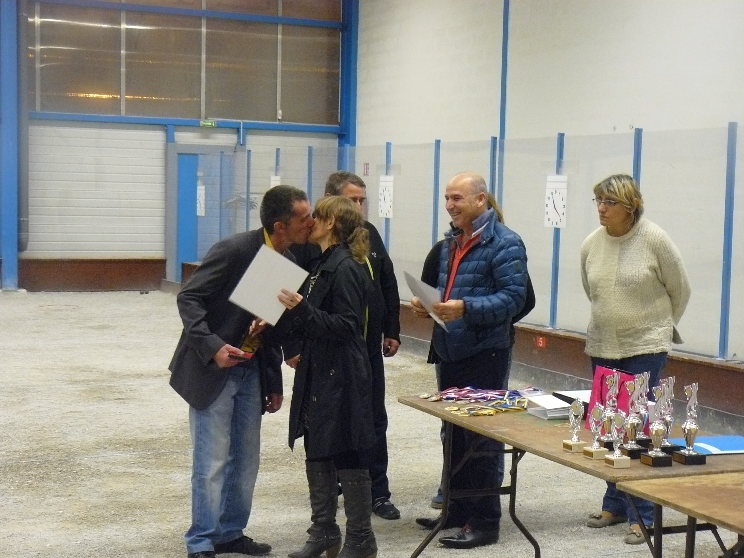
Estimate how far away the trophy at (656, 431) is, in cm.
430.0
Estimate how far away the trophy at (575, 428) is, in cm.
450.2
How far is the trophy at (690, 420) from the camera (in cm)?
434.2
